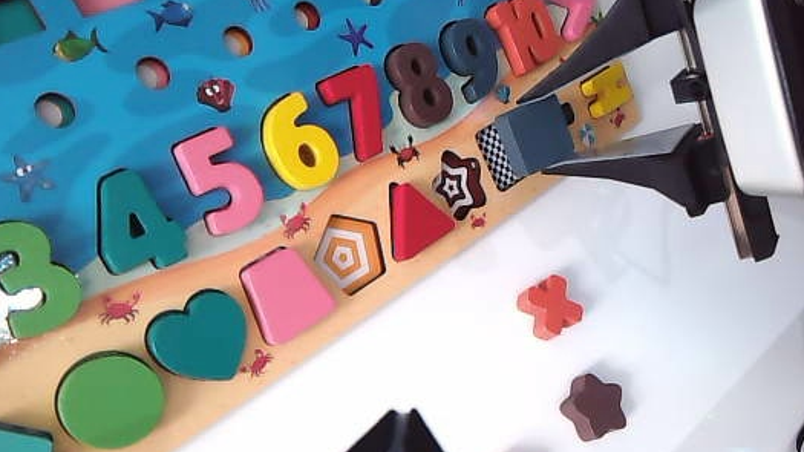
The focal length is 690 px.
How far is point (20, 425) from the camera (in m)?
0.239
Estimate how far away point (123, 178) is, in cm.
25.4
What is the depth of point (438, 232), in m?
0.332
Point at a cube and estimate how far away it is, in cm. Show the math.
Location: (541, 135)
Opposite edges: (504, 148), (567, 123)
Size in the image = √((567 - 504)² + (148 - 123)²) = 68 px
Actual size ≈ 3.5 cm
Depth = focal length · actual size / size in the image = 690 · 3.5 / 68 = 35.5 cm
